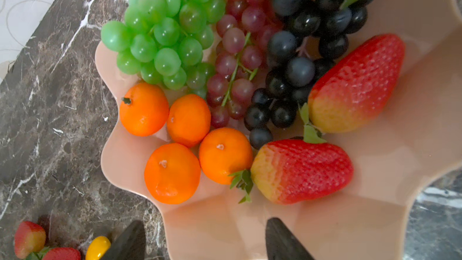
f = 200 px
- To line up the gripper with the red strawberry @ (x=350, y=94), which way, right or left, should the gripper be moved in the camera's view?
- right
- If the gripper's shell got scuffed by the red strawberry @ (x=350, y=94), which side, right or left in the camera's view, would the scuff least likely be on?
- left
